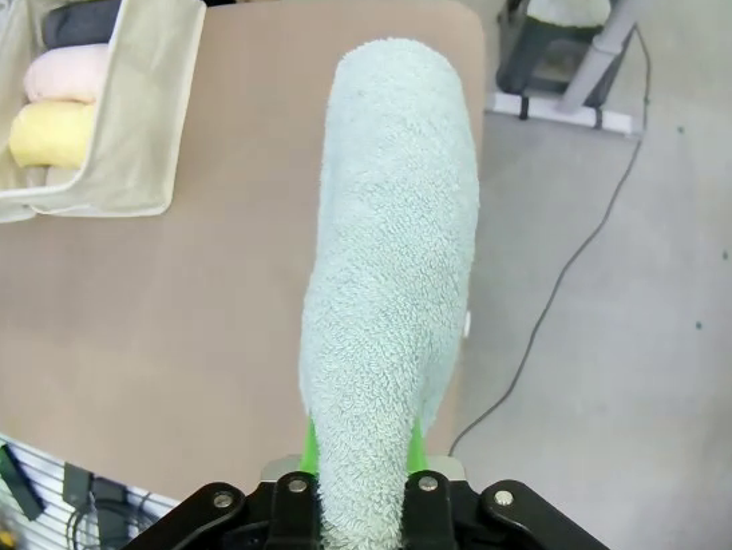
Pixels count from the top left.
The distance from the camera to point x=198, y=161 comes out to 0.511 m.
Looking at point x=262, y=30 and point x=268, y=522, the one further back is point x=262, y=30.
The offset in depth of point x=54, y=478 relative to point x=46, y=74 is 0.232 m.
From the viewpoint of this photo, point x=601, y=416 is 1.260 m away.
In camera coordinates, point x=76, y=254 has a depth of 0.533 m.
